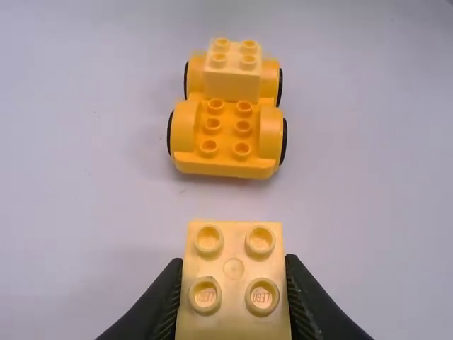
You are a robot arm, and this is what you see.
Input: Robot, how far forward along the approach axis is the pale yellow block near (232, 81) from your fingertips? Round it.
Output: 9 cm more.
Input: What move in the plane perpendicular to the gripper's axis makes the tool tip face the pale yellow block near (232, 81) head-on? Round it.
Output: Shift it 0 cm left and 5 cm up.
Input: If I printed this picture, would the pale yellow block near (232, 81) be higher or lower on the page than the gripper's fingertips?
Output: The pale yellow block near (232, 81) is higher in the picture.
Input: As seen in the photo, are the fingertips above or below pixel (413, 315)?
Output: The fingertips appear above pixel (413, 315) in the photo.
